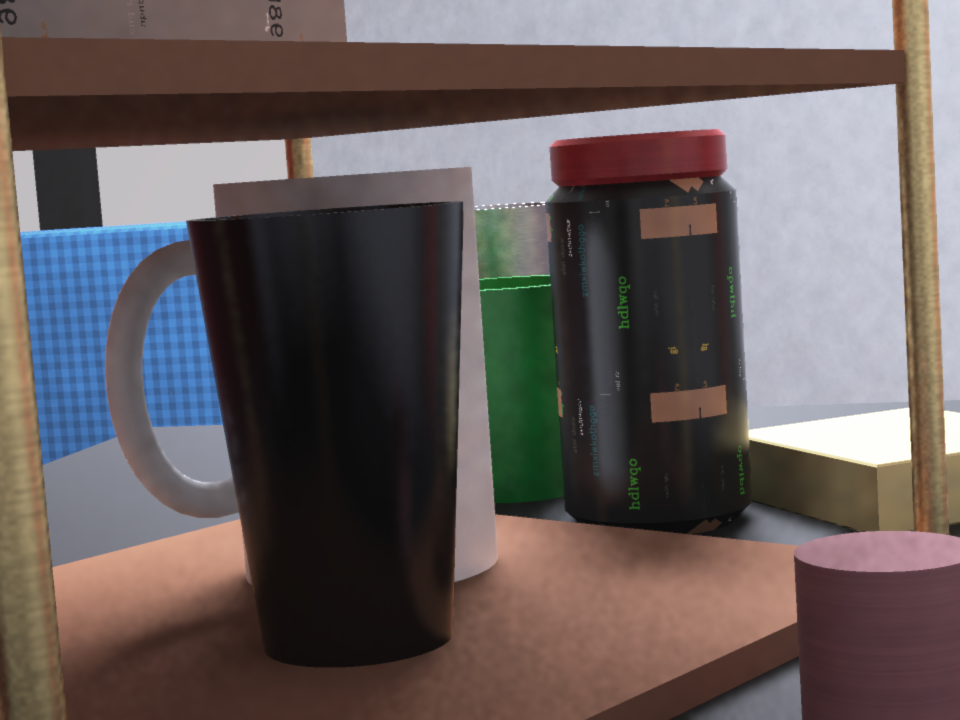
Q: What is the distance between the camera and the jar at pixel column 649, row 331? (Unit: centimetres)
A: 54.8
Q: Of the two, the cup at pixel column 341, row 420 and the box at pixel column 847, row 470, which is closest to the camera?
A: cup
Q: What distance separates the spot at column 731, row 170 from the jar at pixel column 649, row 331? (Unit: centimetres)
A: 432.2
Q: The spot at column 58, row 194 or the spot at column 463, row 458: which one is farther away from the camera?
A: spot at column 58, row 194
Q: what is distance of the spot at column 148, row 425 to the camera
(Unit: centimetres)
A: 47.3
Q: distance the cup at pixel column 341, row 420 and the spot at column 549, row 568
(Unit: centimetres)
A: 11.9
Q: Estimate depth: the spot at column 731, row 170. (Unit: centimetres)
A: 479.2
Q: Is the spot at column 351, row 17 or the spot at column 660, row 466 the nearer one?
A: spot at column 660, row 466
